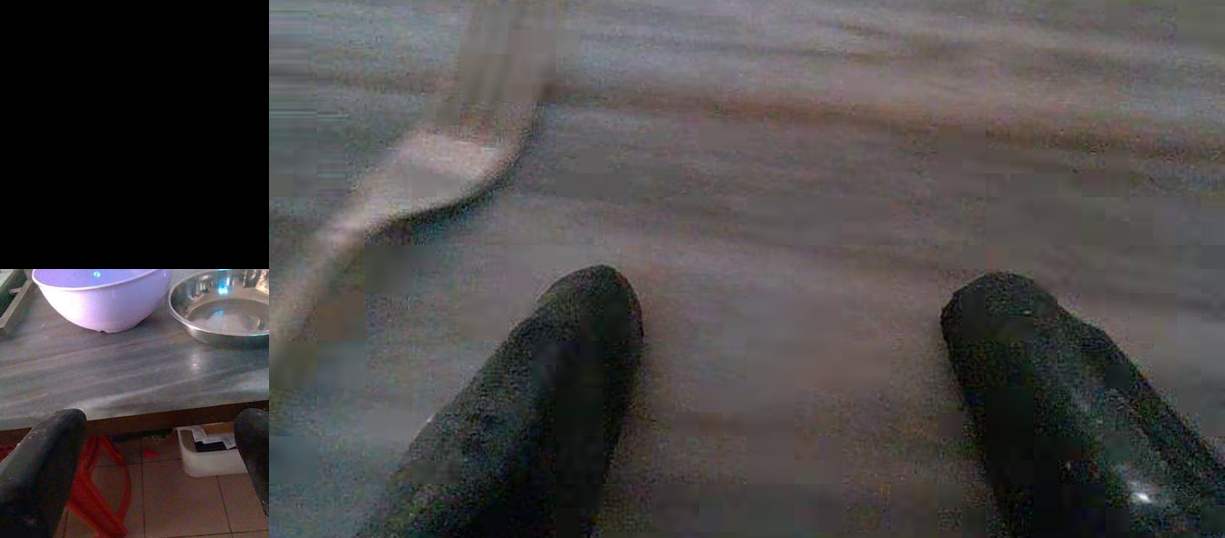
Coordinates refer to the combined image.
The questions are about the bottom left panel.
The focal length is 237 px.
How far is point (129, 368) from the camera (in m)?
0.213
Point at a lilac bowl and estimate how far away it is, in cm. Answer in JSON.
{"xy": [104, 296], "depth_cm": 19.2}
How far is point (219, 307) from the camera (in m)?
0.253
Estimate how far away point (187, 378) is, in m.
0.196
